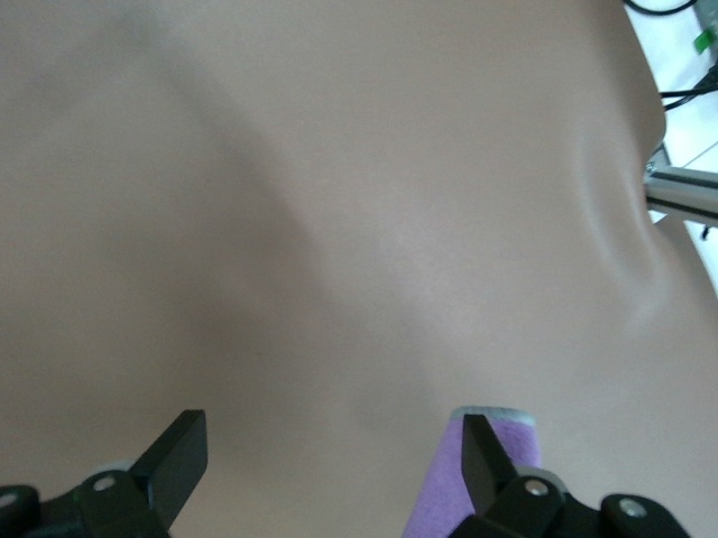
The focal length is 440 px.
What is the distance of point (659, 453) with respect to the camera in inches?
26.12

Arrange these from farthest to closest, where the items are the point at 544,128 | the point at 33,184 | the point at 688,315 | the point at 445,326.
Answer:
the point at 688,315, the point at 445,326, the point at 544,128, the point at 33,184

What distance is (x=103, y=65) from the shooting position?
35.8 cm

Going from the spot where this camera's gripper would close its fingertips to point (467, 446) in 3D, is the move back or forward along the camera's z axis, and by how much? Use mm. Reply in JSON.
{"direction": "back", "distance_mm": 23}

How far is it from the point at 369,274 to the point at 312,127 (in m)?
0.161

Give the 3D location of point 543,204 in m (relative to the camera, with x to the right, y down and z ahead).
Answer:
(0.201, -0.077, 0.481)

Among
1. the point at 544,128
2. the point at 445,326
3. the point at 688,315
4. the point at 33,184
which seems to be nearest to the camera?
the point at 33,184

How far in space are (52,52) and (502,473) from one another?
1.437 feet

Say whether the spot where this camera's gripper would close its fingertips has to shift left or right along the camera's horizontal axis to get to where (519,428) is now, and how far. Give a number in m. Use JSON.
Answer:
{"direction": "right", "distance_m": 0.078}

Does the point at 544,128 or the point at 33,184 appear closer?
the point at 33,184

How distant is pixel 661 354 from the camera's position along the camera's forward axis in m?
0.592

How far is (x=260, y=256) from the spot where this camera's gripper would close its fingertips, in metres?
0.303

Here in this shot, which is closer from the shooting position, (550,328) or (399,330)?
(399,330)

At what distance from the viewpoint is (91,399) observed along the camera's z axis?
18.02 inches

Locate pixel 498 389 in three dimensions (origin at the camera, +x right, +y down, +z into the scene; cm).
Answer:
(17.6, 15.0, 56.0)

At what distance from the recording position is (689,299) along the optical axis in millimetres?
567

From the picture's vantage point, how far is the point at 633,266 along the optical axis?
53.1 centimetres

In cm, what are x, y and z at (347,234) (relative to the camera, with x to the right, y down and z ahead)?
(-1.6, -4.0, 45.1)

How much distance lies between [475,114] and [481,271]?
0.171m

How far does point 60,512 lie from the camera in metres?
0.101

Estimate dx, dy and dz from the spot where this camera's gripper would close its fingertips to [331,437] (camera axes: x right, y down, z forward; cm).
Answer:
(-2.8, 14.1, 37.2)

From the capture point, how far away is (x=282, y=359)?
0.486 meters

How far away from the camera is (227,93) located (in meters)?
0.384

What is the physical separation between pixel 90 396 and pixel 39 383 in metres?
0.048

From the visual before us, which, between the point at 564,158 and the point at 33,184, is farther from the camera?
the point at 564,158

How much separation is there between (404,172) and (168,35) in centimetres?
23.9

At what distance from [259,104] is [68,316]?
0.278m
